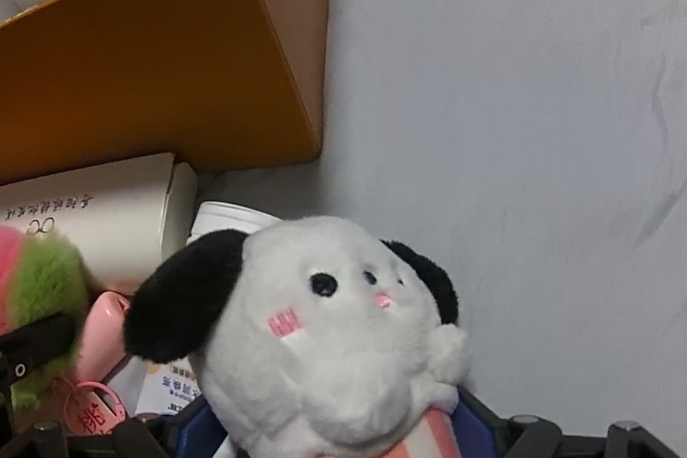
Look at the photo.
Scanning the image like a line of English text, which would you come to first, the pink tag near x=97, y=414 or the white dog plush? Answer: the pink tag
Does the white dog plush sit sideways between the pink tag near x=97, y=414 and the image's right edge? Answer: yes
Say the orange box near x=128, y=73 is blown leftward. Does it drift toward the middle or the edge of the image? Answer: the edge
